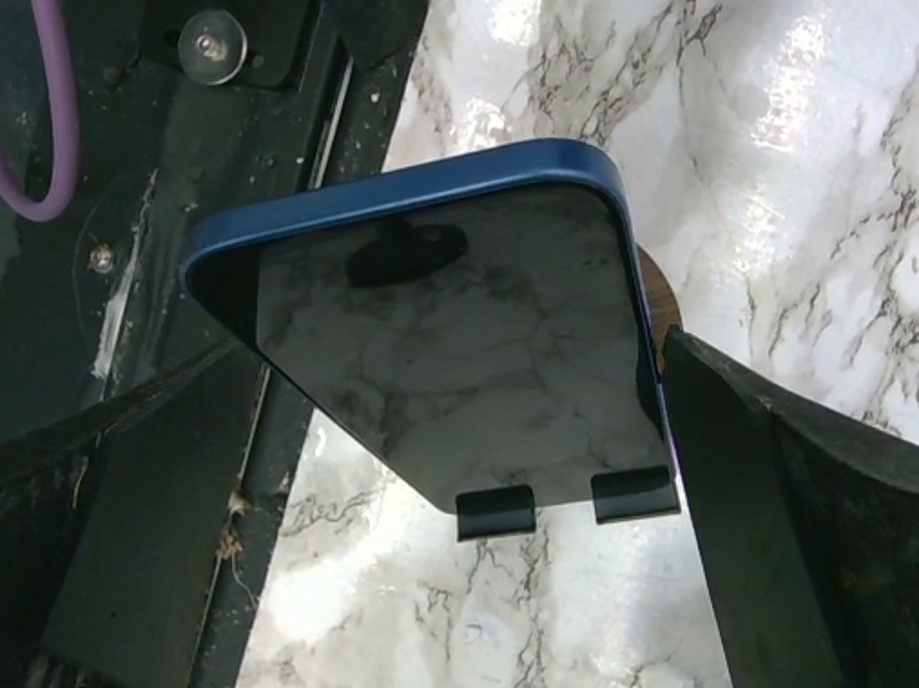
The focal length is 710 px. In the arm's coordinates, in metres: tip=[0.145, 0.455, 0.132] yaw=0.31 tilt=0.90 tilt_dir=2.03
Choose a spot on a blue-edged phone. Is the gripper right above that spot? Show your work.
Blue-edged phone: pixel (446, 337)
Where the gripper would land: (456, 351)
Gap right in the picture ≈ 0.004 m
Gap up in the picture ≈ 0.005 m
Picture right, in the arm's axes = (cos(yaw), sin(yaw)) = (cos(0.31), sin(0.31)) = (0.952, 0.305)
Picture up, in the arm's axes = (-sin(yaw), cos(yaw)) = (-0.305, 0.952)
Move = gap right × picture right + gap up × picture up = 0.004 × (0.952, 0.305) + 0.005 × (-0.305, 0.952) = (0.002, 0.006) m
Goal = tip + move = (0.145, 0.455) + (0.002, 0.006) = (0.147, 0.461) m
Distance to move = √(0.002² + 0.006²) = 0.006 m
Lined up (within 0.02 m)? 0.006 < 0.02, so yes
